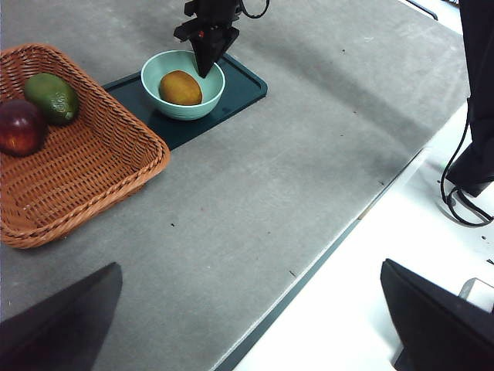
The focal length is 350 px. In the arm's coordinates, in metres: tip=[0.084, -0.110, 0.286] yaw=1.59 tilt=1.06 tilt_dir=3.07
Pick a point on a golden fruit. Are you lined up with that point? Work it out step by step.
Golden fruit: at (180, 88)
Going straight down, the gripper lands: below the picture
Gap right in the picture ≈ -0.077 m
Gap up in the picture ≈ 0.384 m
Picture right, in the arm's axes = (cos(yaw), sin(yaw)) = (cos(1.59), sin(1.59)) = (-0.019, 1.000)
Picture up, in the arm's axes = (-sin(yaw), cos(yaw)) = (-1.000, -0.019)
Move = gap right × picture right + gap up × picture up = -0.077 × (-0.019, 1.000) + 0.384 × (-1.000, -0.019) = (-0.383, -0.084) m
New position = tip + move = (0.084, -0.110) + (-0.383, -0.084) = (-0.299, -0.194) m
Distance to move = √((-0.383)² + (-0.084)²) = 0.392 m
Lined up (within 0.02 m)? 0.392 ≥ 0.02, so no
